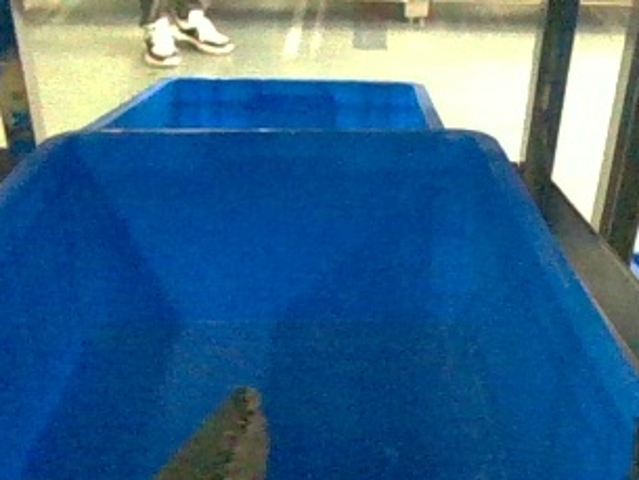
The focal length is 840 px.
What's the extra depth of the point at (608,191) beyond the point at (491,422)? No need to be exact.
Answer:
451 millimeters
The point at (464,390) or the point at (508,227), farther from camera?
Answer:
the point at (464,390)
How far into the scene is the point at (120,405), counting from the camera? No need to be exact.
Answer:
592 millimeters
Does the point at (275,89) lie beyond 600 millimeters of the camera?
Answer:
yes
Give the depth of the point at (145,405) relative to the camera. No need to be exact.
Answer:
594 millimeters
